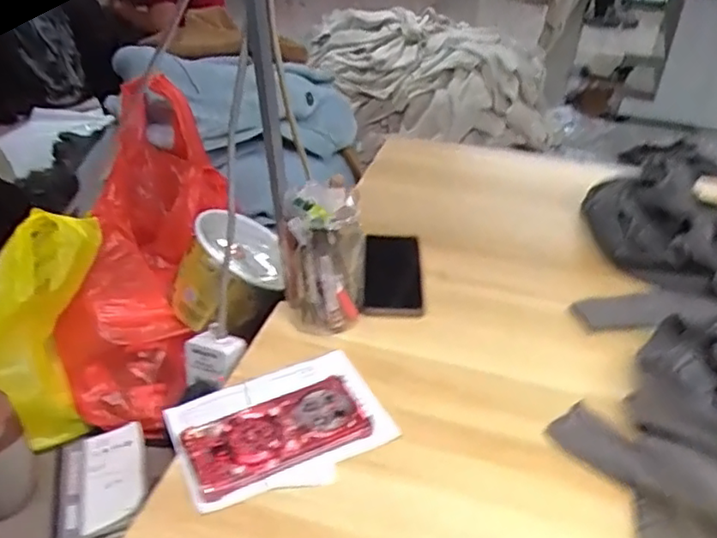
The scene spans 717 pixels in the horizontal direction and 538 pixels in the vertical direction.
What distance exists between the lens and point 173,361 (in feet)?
2.67

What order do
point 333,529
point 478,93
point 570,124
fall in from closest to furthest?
1. point 333,529
2. point 478,93
3. point 570,124

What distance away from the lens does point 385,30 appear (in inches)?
93.86

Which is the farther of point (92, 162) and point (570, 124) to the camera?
point (570, 124)

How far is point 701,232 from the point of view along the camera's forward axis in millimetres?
762

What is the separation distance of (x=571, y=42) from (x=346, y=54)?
91.0 centimetres

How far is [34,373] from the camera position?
75.7 centimetres

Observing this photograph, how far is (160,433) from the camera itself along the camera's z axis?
0.79 m

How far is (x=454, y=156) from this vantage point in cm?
103.3

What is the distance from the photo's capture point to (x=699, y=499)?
51.3cm

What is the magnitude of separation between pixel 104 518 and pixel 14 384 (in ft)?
0.64

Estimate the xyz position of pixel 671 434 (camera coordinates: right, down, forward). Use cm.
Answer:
(27.2, 14.4, 55.6)

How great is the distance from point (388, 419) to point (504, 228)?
0.51m

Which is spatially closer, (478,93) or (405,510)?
(405,510)

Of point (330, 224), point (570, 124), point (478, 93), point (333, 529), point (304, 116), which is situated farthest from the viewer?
point (570, 124)

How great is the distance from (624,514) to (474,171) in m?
0.62

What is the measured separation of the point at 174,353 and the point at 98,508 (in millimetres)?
195

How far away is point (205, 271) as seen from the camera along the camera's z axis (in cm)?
76.8

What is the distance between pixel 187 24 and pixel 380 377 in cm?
85.7

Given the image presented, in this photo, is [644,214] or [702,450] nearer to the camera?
[702,450]

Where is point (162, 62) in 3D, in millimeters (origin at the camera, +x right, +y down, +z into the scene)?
(-319, -337, 1043)

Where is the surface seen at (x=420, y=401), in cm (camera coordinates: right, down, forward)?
(6.1, 13.1, 63.2)

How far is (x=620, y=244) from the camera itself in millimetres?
812
